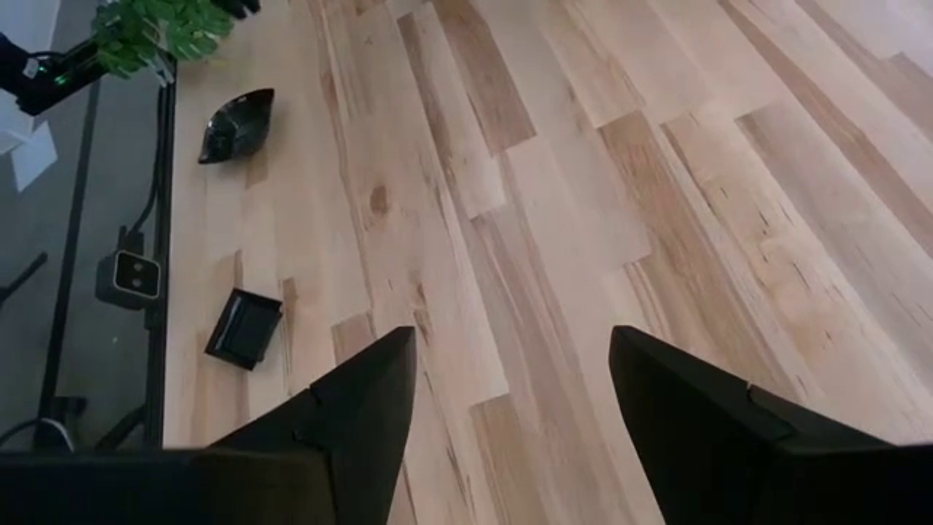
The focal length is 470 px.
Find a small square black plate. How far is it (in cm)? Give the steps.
Location: (251, 315)
Edges: (230, 362), (259, 296)
Size in the image = √((259 − 230)² + (362 − 296)²) = 72 px
Real size ≈ 6.0 cm
Distance from the camera = focal length × real size ÷ size in the image = 470 × 6.0 ÷ 72 = 39.2 cm
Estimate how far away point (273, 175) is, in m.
0.495
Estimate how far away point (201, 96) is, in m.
0.597
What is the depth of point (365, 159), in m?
0.458
